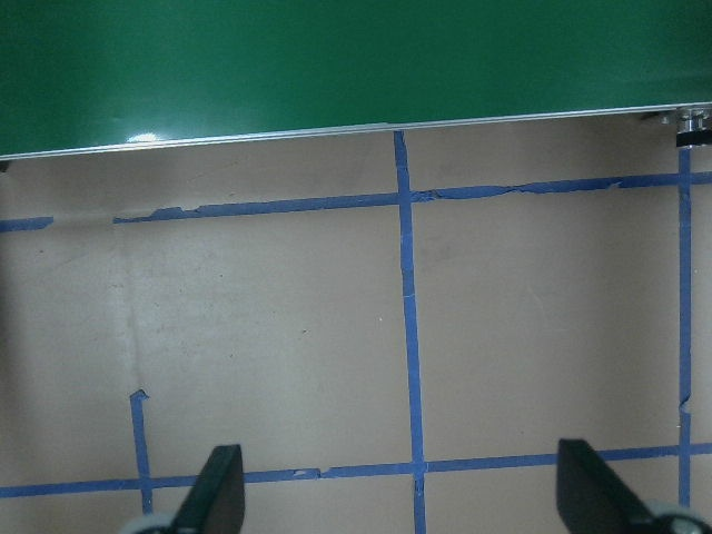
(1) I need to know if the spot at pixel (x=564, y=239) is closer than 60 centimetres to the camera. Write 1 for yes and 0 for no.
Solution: 1
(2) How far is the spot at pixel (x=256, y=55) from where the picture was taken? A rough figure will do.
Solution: 36 centimetres
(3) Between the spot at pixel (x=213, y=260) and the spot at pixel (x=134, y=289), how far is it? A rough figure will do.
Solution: 7 centimetres
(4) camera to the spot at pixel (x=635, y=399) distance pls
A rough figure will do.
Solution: 46 centimetres
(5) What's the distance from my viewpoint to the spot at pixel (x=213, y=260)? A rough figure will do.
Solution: 45 centimetres
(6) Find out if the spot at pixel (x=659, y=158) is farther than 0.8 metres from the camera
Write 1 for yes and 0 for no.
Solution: 0
